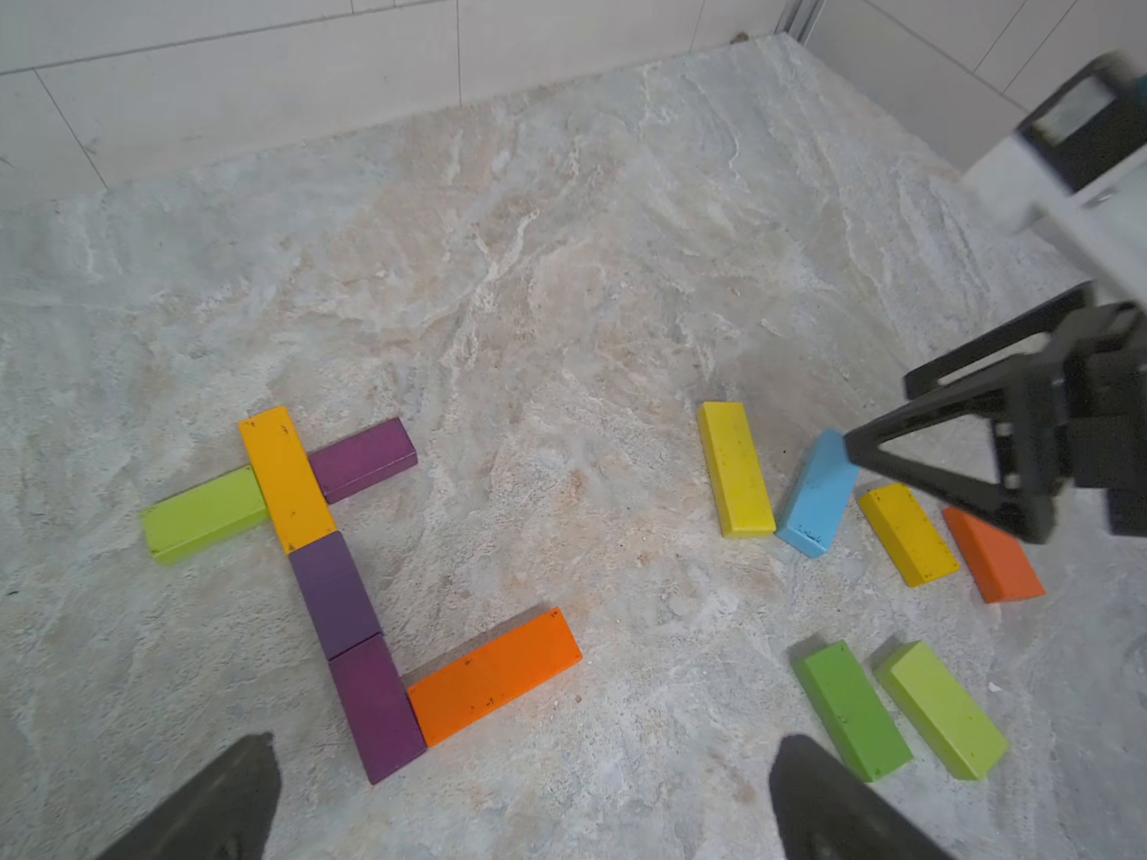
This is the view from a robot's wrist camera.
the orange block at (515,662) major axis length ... 8 cm
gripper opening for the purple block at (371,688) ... 3 cm
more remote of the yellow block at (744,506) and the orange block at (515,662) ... the yellow block
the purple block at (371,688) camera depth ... 26 cm
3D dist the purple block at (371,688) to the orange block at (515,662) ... 7 cm
